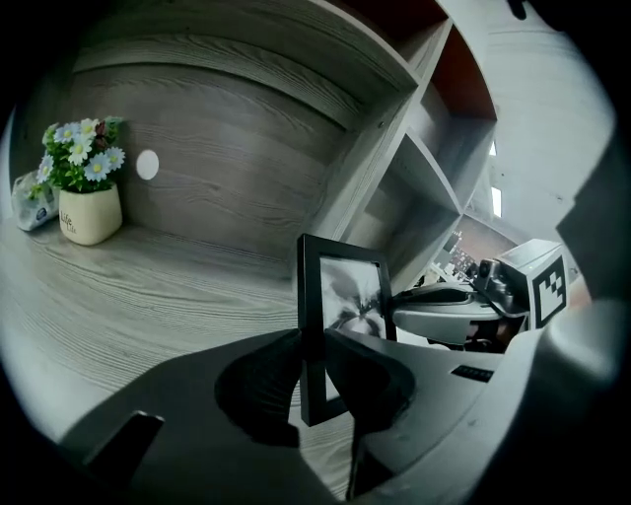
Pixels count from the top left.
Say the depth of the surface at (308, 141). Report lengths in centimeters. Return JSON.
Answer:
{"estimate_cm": 21.4}
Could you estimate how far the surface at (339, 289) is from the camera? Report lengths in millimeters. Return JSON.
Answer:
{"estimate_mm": 128}
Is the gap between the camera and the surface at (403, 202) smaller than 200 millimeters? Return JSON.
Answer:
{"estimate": false}
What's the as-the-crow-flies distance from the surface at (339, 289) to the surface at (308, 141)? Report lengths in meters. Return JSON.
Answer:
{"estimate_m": 0.236}
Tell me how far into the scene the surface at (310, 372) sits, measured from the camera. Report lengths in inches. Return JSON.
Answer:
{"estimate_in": 3.8}
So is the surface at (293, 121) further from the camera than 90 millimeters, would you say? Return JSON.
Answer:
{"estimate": true}
